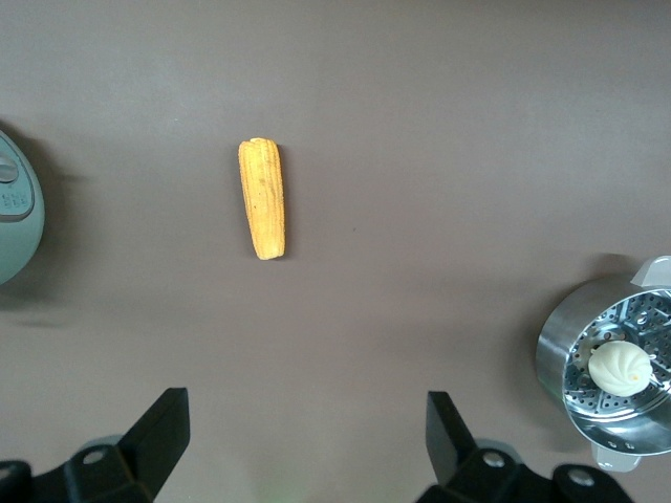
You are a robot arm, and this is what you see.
Suppose you stand behind the camera facing the same way. Which shoulder, left or right, is the steel steamer bowl @ [613, 418] farther from?
Left
Someone sees this photo directly on a screen. Which half, left or right, should they look at to find the steel steamer bowl @ [613, 418]?
Right
